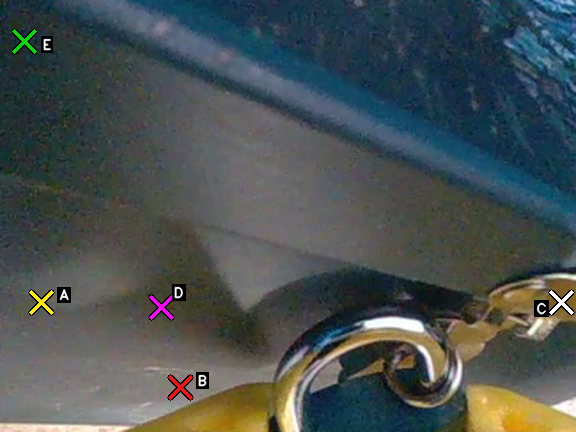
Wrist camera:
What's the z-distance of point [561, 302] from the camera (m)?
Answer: 0.081 m
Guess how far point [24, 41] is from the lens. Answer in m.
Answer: 0.042 m
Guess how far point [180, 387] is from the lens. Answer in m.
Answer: 0.115 m
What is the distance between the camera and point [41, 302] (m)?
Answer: 0.081 m
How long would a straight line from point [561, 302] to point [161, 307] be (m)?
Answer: 0.048 m
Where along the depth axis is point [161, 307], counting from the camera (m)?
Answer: 0.086 m
